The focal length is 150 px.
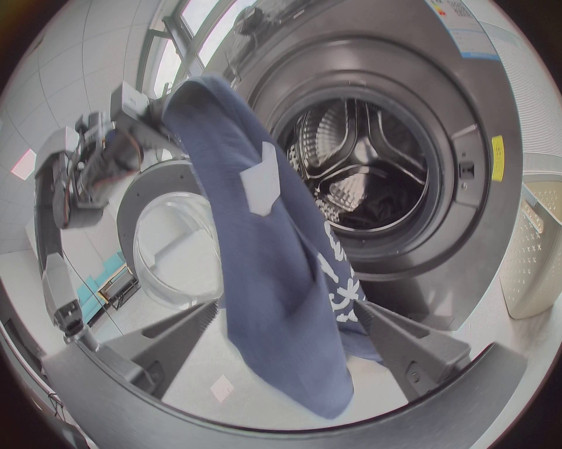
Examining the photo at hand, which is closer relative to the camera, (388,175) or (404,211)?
(404,211)

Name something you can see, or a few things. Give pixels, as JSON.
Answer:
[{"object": "shirt", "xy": [264, 252]}]

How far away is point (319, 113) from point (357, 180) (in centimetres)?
27.2

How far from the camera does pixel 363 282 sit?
1.099 ft

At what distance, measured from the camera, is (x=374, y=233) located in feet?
1.032

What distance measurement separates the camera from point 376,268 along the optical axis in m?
0.291

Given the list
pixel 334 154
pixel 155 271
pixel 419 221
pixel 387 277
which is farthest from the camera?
pixel 334 154

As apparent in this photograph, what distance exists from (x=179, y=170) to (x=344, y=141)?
47.5 centimetres

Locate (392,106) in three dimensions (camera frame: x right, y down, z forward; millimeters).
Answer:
(133, -141, 127)

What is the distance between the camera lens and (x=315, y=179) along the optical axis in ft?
1.951

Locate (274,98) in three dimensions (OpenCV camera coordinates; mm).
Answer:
(-12, -213, 213)

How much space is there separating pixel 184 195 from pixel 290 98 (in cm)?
29.6

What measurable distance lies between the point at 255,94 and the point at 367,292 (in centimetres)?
50.6

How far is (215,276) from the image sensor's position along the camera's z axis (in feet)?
1.270

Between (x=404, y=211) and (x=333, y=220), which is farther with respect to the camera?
(x=333, y=220)

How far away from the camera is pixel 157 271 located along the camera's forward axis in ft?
1.140

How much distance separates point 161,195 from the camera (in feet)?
0.975

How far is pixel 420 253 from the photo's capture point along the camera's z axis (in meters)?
0.207
